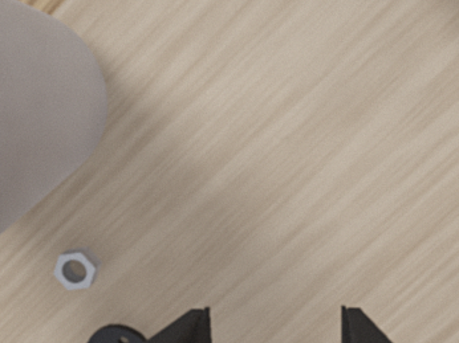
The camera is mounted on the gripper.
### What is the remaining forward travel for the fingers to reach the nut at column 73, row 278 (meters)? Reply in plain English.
The axial distance from the jaws to the nut at column 73, row 278 is 0.059 meters.

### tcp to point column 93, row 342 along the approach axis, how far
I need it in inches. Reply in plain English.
Ignoring sideways offset, point column 93, row 342 is ahead of the fingertips along the tool axis by 2.3 inches.

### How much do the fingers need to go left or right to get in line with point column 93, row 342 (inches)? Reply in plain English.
Lining my fingers up with point column 93, row 342 takes a sideways move of 2.8 inches left.

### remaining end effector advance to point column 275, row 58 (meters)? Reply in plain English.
The axial distance from the jaws to point column 275, row 58 is 0.064 meters.

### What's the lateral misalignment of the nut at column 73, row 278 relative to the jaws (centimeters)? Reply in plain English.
The arm's lateral step to align the jaws with the nut at column 73, row 278 is 7.5 centimeters left.

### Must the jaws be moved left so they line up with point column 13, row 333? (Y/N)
Y.

